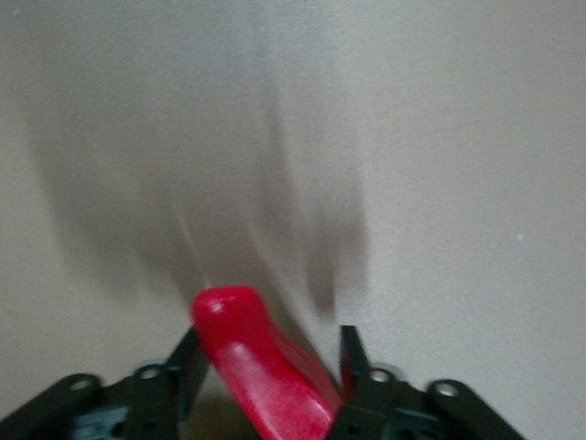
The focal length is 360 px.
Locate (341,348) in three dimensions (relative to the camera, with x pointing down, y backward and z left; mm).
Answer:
(53, -151, -20)

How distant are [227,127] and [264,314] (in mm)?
82

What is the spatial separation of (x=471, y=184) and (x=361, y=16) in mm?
89

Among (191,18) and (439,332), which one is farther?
(439,332)

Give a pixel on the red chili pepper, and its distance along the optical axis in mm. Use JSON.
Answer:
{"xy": [260, 366], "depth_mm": 131}

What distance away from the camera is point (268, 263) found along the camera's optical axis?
16.6 cm

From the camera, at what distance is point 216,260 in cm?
16.5

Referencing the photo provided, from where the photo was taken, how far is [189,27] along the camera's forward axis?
0.151 meters

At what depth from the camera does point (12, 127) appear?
155mm

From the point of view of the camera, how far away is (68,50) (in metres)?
0.151

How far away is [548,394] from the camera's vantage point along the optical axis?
179 mm

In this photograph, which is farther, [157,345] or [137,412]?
[157,345]

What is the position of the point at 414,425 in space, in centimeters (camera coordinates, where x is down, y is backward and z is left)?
(5.9, -10.3, -3.5)

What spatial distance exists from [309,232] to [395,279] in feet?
0.155

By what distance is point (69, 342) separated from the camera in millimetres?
170

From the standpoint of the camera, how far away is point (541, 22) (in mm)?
154

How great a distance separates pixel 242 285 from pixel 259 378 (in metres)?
0.047
